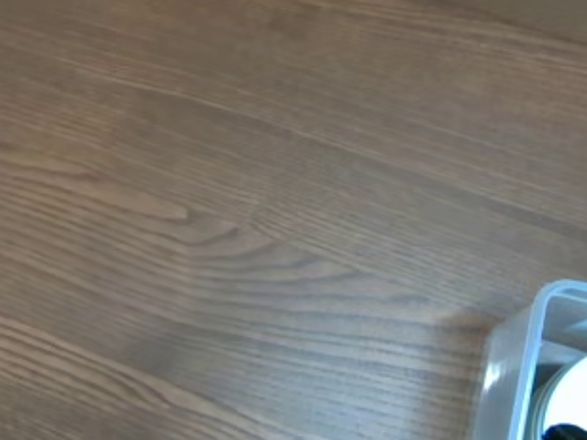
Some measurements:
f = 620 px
Depth to the spot at pixel column 120, row 321, please. [m]
Answer: 0.429
What's the camera depth reading for the spot at pixel column 473, row 211? [m]
Answer: 0.483
Distance of the spot at pixel column 247, row 399 relative to the spot at pixel column 50, row 175? [m]
Answer: 0.224
Give me the direct distance from the spot at pixel column 473, row 211 to the spot at pixel column 449, row 186. [m]
Answer: 0.026
